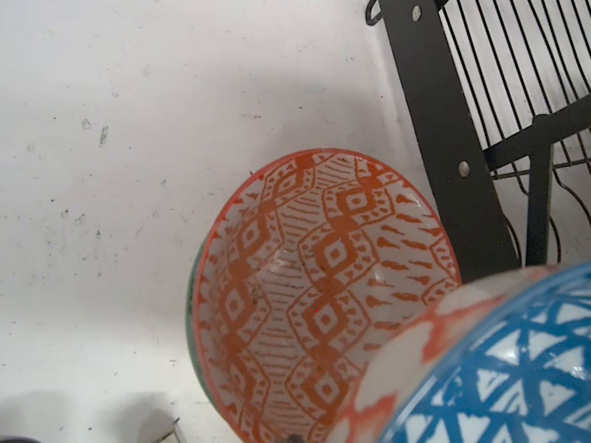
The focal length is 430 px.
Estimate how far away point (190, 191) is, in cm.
24.5
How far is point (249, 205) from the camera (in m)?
0.168
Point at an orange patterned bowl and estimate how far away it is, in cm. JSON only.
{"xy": [325, 255], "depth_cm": 21.4}
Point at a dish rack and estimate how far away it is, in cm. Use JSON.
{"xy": [557, 33], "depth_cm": 37.8}
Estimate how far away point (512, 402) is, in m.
0.122
